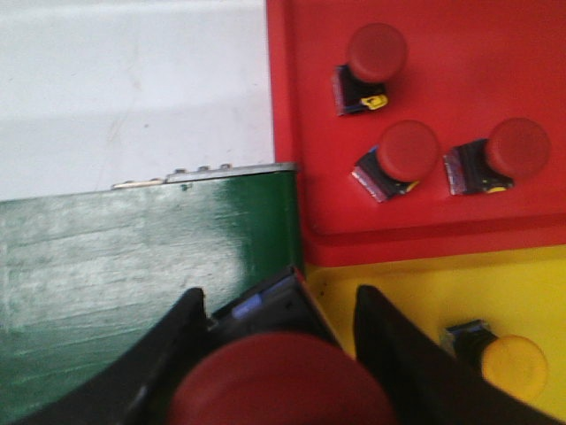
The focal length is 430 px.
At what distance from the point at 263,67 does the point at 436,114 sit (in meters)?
0.143

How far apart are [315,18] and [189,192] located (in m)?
0.192

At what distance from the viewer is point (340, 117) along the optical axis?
0.344m

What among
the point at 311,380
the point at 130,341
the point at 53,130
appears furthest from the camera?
the point at 53,130

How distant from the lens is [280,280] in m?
0.116

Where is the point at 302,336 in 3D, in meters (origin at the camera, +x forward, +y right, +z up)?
(0.087, 0.005, -0.027)

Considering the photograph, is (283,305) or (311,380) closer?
(311,380)

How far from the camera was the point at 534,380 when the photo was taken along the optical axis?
250 mm

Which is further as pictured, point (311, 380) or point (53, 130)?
point (53, 130)

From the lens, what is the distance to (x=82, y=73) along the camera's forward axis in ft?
1.126

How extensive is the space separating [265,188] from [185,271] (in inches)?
2.70

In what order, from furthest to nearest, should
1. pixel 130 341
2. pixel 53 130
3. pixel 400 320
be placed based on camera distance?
pixel 53 130, pixel 130 341, pixel 400 320

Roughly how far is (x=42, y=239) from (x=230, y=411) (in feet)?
0.759

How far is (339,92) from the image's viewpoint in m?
0.325

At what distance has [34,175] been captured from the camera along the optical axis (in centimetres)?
32.9

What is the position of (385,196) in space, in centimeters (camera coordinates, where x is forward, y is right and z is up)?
(31.1, 7.5, 0.4)

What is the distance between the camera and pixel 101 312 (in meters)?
0.251

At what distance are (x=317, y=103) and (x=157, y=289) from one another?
7.39 inches

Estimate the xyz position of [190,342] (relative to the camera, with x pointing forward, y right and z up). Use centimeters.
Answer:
(9.5, -1.9, -3.0)

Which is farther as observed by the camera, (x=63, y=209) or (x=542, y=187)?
(x=542, y=187)

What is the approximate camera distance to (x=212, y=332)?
0.102m

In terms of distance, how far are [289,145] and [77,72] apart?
0.179m

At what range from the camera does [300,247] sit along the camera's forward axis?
26.4cm
